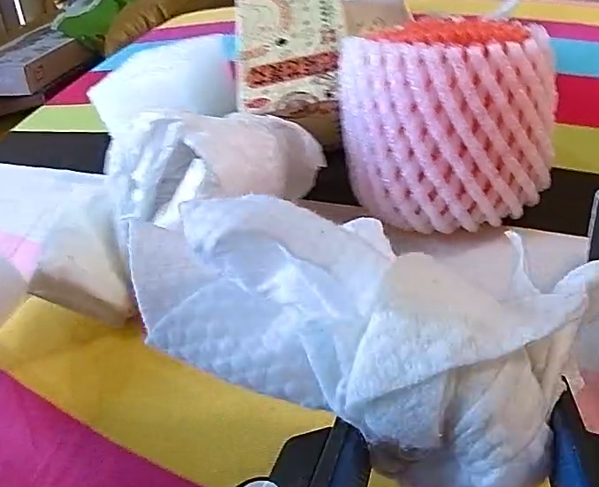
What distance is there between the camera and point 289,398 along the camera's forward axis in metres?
0.109

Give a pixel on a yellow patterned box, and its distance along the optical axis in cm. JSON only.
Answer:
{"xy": [288, 30], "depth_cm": 23.1}

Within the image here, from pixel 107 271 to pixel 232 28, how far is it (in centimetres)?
35.8

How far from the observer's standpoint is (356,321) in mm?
97

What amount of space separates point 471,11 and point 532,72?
0.893ft

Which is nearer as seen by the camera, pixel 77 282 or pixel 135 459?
pixel 135 459

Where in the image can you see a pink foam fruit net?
(452, 119)

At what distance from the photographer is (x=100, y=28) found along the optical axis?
1.225 metres

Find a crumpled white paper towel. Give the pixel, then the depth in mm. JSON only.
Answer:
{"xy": [417, 331], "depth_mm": 92}

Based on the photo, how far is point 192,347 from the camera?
113 millimetres

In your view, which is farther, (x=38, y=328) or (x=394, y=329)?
(x=38, y=328)

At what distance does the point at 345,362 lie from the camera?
0.097 metres

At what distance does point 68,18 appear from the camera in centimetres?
119.9

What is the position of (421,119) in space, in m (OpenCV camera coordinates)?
(0.039, -0.041, 0.173)

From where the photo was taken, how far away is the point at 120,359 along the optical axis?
0.192 m

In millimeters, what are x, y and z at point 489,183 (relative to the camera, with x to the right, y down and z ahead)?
(65, -21, 179)

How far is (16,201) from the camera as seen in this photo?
0.327 metres

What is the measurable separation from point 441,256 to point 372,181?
0.119 feet

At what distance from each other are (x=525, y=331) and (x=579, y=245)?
0.104m

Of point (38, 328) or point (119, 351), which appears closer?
point (119, 351)
